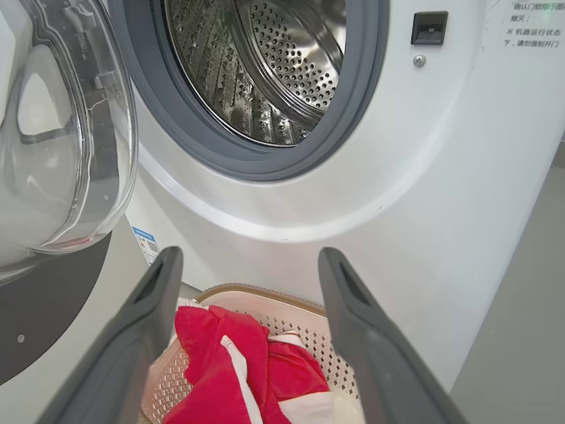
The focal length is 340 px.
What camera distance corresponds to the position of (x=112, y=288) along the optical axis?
28.98 inches

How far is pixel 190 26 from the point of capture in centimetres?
55.2

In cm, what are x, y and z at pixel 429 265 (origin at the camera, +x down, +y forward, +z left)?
(5.3, 36.3, -14.7)

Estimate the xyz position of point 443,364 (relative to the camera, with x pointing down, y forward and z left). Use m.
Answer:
(0.184, 0.437, -0.193)

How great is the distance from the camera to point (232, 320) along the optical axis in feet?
1.516

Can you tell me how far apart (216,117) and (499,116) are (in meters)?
0.389

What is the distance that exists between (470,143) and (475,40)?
7.4 cm

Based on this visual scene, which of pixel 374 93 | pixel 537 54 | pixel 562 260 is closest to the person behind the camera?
pixel 537 54

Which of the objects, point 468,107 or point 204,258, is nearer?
point 468,107

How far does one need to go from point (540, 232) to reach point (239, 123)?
67.2 centimetres

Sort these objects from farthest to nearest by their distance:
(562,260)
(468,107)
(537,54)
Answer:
(562,260) > (468,107) > (537,54)

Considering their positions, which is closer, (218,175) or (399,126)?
(399,126)

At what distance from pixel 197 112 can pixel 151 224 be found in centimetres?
24.6

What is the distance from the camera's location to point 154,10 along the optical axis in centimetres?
43.6

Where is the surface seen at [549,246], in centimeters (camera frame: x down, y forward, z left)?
(7.0, 74.1, -53.6)

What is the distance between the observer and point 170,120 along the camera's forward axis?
0.464 m

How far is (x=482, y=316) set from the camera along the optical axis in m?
0.368

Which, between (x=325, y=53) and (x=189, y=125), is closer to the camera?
(x=189, y=125)

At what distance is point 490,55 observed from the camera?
0.238m

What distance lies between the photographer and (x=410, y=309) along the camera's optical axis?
413 mm

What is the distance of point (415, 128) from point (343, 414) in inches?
15.62

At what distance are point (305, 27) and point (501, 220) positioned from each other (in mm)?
493

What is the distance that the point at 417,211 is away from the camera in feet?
1.092
